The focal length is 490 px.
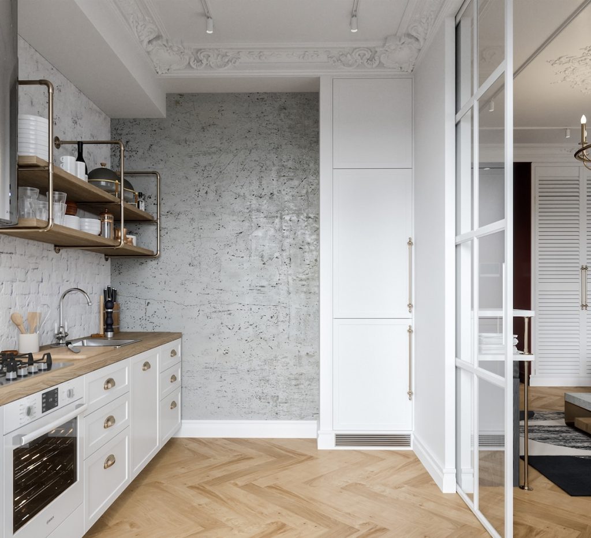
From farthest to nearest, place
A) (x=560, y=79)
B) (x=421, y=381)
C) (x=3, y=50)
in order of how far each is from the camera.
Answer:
1. (x=560, y=79)
2. (x=421, y=381)
3. (x=3, y=50)

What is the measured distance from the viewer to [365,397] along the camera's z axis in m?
3.52

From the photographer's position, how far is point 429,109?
3129 millimetres

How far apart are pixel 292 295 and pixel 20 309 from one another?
6.15ft

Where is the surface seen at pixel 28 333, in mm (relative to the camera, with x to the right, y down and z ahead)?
(-1330, 324, 2439)

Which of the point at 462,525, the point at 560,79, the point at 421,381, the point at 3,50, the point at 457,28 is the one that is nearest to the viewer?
the point at 3,50

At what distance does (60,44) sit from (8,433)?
2110 mm

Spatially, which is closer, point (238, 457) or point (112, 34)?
point (112, 34)

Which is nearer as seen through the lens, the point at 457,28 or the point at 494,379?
the point at 494,379

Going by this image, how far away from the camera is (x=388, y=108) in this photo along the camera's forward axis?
3572 millimetres

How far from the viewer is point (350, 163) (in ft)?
11.6

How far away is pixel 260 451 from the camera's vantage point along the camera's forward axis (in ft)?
11.3

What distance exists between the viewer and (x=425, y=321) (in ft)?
10.5

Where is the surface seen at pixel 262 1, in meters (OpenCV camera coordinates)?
(-0.20, -1.61, 2.95)

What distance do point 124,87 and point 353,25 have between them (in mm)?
1555

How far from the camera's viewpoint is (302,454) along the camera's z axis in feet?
11.1

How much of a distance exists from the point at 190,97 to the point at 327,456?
288 cm

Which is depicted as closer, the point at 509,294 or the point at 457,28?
the point at 509,294

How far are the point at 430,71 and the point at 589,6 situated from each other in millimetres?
965

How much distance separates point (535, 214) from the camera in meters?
5.79

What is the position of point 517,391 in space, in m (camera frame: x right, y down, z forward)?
(1.10, 0.60, 2.41)

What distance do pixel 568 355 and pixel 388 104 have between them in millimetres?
3998

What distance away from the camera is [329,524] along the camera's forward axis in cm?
239
